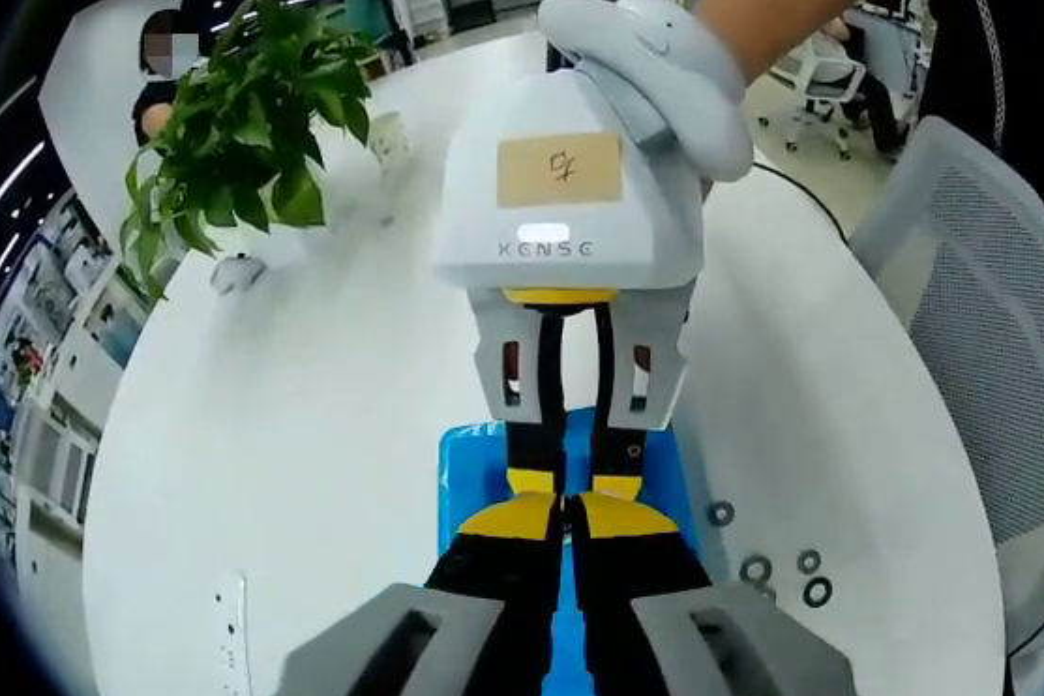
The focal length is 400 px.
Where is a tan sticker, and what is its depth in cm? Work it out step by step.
Position in the image: (546, 171)
Edges: (497, 173), (621, 166)
Apparent size = √((621 - 497)² + (173 - 166)²) = 124 px
Real size ≈ 2.5 cm
Depth = focal length × real size / apparent size = 400 × 2.5 / 124 = 8.1 cm
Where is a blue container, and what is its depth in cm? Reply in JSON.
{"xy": [471, 449], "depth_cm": 20.3}
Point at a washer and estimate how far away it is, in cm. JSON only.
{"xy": [816, 593], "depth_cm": 14.8}
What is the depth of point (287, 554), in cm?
20.5
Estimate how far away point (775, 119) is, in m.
1.945
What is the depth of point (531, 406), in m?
0.154
